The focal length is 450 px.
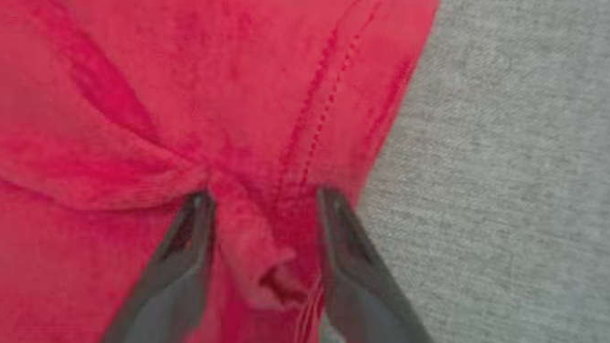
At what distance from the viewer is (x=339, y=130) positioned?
0.110 metres

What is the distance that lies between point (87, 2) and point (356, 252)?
99 mm

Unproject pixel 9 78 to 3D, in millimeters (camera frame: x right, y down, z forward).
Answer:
(-86, -27, 120)

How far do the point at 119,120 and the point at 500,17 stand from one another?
0.105m

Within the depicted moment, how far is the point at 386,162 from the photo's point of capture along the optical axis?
118 millimetres

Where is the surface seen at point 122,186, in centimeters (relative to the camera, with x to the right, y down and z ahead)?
(-5.0, 0.4, 11.8)

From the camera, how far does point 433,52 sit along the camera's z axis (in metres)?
0.120

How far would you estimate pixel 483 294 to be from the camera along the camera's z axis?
0.114 metres

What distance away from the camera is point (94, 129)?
4.65 inches

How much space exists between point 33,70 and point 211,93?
2.13 inches

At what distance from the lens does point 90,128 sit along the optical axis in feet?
0.388

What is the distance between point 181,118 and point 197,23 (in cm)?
2.5

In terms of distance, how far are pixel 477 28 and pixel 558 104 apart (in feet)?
0.090

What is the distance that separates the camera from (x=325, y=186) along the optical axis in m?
0.113

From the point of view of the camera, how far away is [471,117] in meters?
0.118

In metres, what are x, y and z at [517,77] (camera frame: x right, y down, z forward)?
(0.053, -0.024, 0.118)

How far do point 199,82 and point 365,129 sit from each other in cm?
4.4

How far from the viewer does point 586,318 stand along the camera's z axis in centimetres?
11.3
